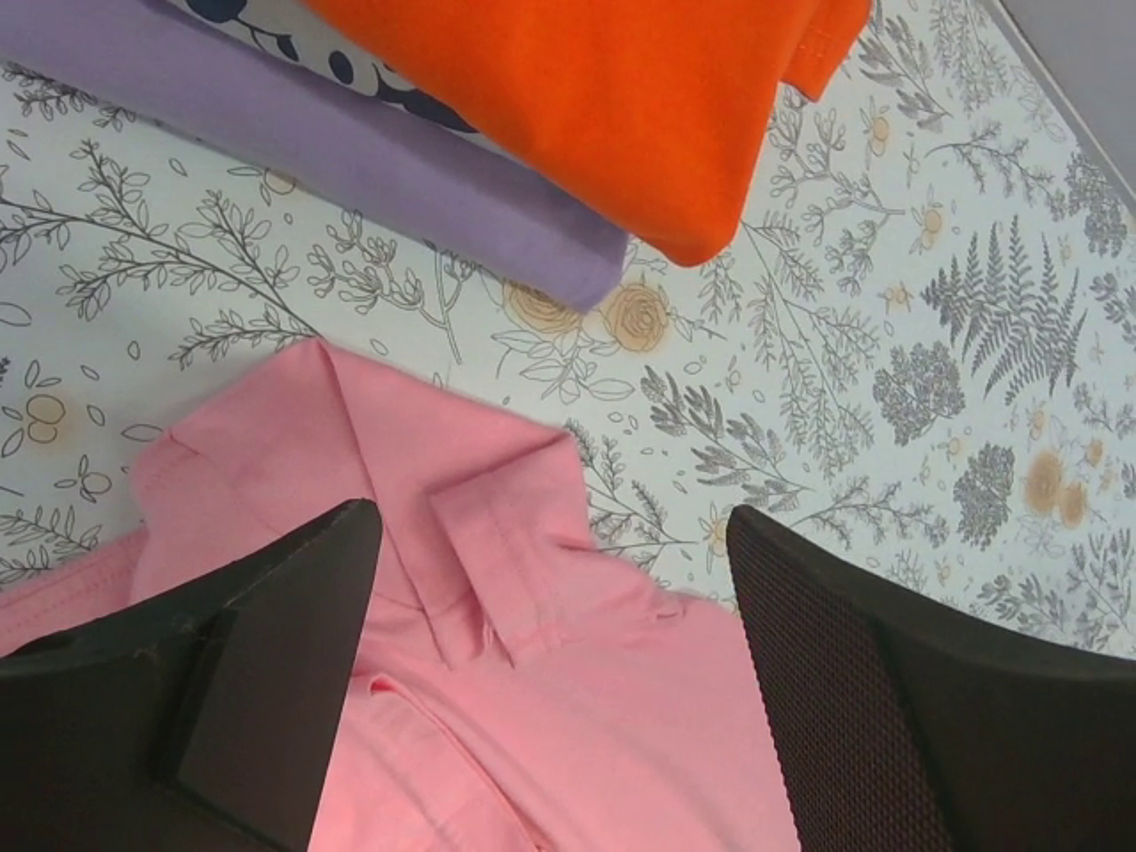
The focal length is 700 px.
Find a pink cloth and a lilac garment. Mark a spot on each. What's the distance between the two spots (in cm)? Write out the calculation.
Pink cloth: pixel (545, 702), depth ≈ 27.8 cm
Lilac garment: pixel (373, 158), depth ≈ 19.9 cm
Offset across the image ≈ 19.2 cm
Depth offset = 27.8 - 19.9 = 7.9 cm
Straight-line distance = sqrt(offset across the image^2 + depth offset^2) = sqrt(19.2^2 + 7.9^2) = 20.8 cm
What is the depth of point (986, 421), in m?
0.390
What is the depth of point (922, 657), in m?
0.071
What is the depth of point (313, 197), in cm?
21.6
